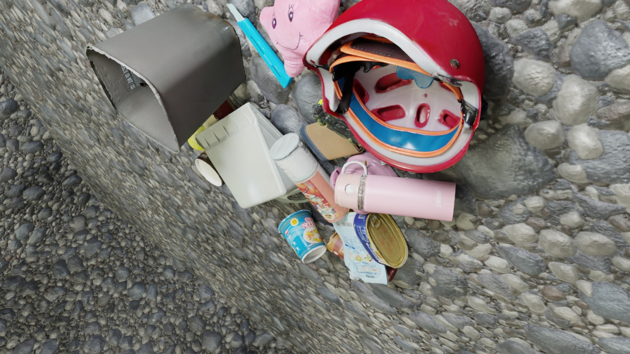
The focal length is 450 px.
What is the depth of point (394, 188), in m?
0.736
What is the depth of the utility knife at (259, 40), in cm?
81.7
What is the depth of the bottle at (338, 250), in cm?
109.5
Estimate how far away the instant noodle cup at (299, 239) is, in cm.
114.1
